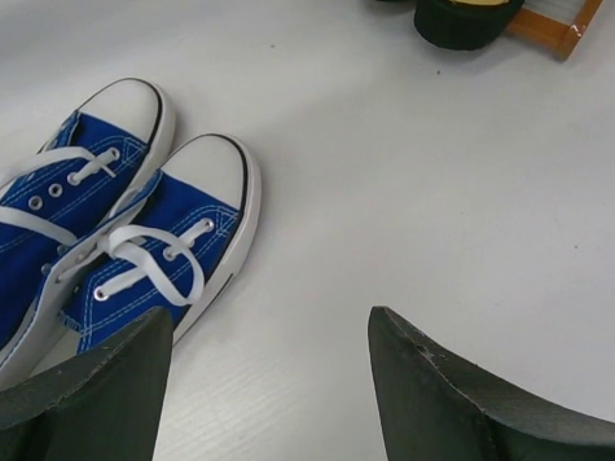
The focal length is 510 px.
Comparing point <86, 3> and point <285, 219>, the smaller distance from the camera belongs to point <285, 219>.
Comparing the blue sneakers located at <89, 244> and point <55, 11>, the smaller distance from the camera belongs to the blue sneakers located at <89, 244>.
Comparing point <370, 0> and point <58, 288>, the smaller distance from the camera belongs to point <58, 288>.
